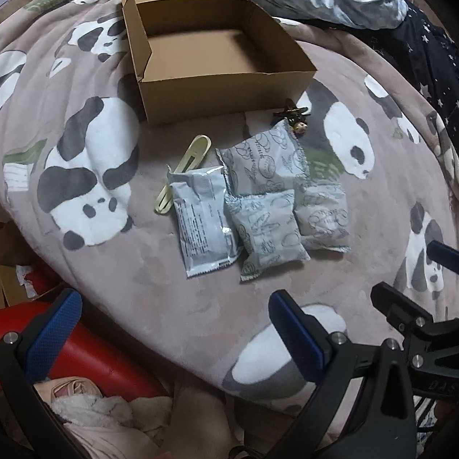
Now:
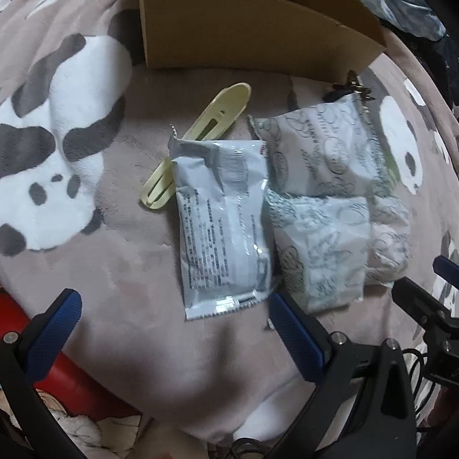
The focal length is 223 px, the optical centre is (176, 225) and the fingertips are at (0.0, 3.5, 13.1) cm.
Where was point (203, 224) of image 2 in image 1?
[190, 218]
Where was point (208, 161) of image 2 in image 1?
[189, 183]
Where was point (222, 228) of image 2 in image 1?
[201, 219]
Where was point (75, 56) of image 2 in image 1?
[99, 116]
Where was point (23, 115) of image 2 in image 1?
[69, 159]
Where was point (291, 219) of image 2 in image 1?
[239, 209]
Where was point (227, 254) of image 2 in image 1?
[206, 234]
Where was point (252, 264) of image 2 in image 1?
[222, 238]
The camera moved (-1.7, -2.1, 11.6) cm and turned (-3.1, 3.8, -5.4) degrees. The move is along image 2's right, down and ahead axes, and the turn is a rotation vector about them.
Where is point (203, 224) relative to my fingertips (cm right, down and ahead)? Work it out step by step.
Same point in image 1: (190, 218)
Lens distortion: small
Corrected for the turn = (190, 218) rotated by (3.1, -3.8, 5.4) degrees = (176, 207)
Disparity in x = 176 - 203 = -27 px
Pixels from centre = 176 - 176 = 0 px
Depth = (focal length * move right - pixels from centre * move ahead) / disparity = (223 * (-1.7) - 0 * 11.6) / (-27) = (-379.1 - 0) / (-27) = -379.1 / (-27) = 14.0 cm
Right of the camera = (x - centre x) * depth / focal length = (203 - 176) * 14.0 / 223 = 1.7 cm
Down from the camera = (y - centre y) * depth / focal length = (224 - 225) * 14.0 / 223 = -0.1 cm
Offset = (right, down, depth) - fingertips = (1.7, -0.1, 14.0) - (0.0, 3.5, 13.1) = (1.7, -3.6, 0.9) cm
Between the fingers? no
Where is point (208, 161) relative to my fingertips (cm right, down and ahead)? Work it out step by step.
Same point in image 1: (189, 183)
Lens distortion: small
Corrected for the turn = (189, 183) rotated by (3.1, -3.8, 5.4) degrees = (179, 171)
Disparity in x = 179 - 208 = -29 px
Pixels from centre = 179 - 176 = 3 px
Depth = (focal length * move right - pixels from centre * move ahead) / disparity = (223 * (-1.7) - 3 * 11.6) / (-29) = (-379.1 - 34.8) / (-29) = -413.9 / (-29) = 14.3 cm
Right of the camera: about 2.1 cm
Down from the camera: about -4.3 cm
Offset = (right, down, depth) - fingertips = (2.1, -4.3, 14.3) - (0.0, 3.5, 13.1) = (2.1, -7.8, 1.2) cm
Between the fingers? no
